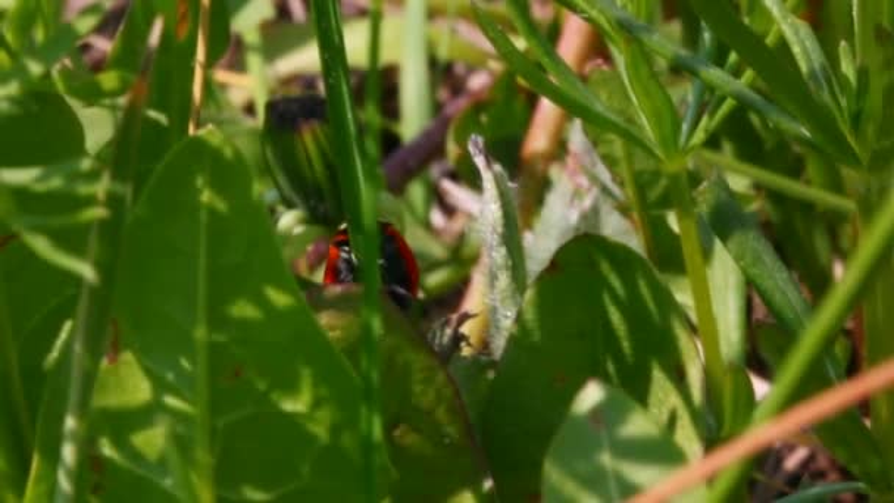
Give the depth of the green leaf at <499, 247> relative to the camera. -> 6.2 in
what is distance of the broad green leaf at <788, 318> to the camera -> 5.6 in
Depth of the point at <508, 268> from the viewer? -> 6.2 in
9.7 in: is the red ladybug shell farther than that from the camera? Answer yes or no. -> no
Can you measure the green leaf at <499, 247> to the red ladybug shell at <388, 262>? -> 0.3 in
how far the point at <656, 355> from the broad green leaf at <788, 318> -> 0.3 in
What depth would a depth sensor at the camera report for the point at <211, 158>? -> 5.2 in
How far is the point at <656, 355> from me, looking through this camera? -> 5.8 in
